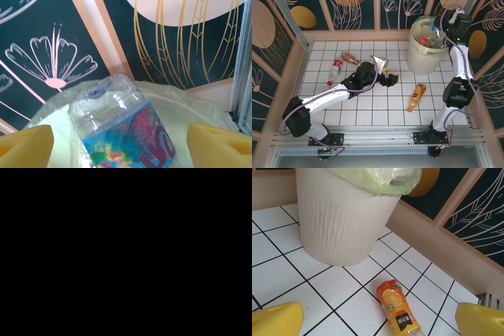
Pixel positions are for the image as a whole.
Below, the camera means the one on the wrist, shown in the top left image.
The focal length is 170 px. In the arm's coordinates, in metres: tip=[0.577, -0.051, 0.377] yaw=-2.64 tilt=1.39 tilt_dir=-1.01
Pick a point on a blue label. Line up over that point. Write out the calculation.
Blue label: at (124, 133)
Where the gripper would land: (140, 165)
Offset right in the picture ≈ -0.006 m
Offset up in the picture ≈ 0.018 m
Picture right, in the arm's axes = (cos(yaw), sin(yaw)) = (cos(-2.64), sin(-2.64)) = (-0.877, -0.481)
Picture up, in the arm's axes = (-sin(yaw), cos(yaw)) = (0.481, -0.877)
Move = offset right * picture right + offset up * picture up = -0.006 * (-0.877, -0.481) + 0.018 * (0.481, -0.877) = (0.014, -0.013) m
Goal = tip + move = (0.577, -0.051) + (0.014, -0.013) = (0.591, -0.064) m
Distance to move = sqrt(0.014^2 + (-0.013)^2) = 0.019 m
Already lined up (within 0.02 m)? 0.019 < 0.02, so yes
